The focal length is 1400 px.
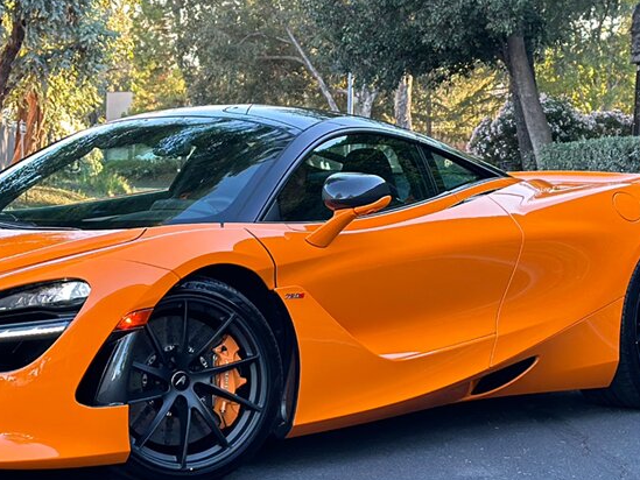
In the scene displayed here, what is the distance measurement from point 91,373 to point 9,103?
38.0 meters

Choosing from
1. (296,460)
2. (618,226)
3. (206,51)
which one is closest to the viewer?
(296,460)

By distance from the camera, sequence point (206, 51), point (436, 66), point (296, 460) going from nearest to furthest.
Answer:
point (296, 460) < point (436, 66) < point (206, 51)

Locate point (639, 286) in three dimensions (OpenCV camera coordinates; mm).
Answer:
(1406, 202, 6247)

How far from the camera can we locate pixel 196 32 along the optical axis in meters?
60.8

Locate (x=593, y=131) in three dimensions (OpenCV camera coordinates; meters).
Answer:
(6.60, -2.64, 34.07)

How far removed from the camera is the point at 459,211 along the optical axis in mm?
5661

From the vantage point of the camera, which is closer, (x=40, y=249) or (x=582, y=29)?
(x=40, y=249)

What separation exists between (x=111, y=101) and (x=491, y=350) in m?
22.3

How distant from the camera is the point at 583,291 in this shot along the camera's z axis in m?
5.99

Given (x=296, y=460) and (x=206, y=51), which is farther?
(x=206, y=51)

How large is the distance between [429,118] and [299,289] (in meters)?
69.0

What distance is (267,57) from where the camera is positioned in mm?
58427

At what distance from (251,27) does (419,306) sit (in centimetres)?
5434

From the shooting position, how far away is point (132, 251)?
453cm

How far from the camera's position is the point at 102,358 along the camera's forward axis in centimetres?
436

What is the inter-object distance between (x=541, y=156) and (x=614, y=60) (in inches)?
1299

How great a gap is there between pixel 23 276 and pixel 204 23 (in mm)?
56682

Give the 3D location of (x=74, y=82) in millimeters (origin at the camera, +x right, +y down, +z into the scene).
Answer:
(-6952, -4467, 39114)

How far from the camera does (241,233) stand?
4.82 meters

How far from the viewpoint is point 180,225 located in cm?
480

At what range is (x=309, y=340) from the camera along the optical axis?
16.0 ft
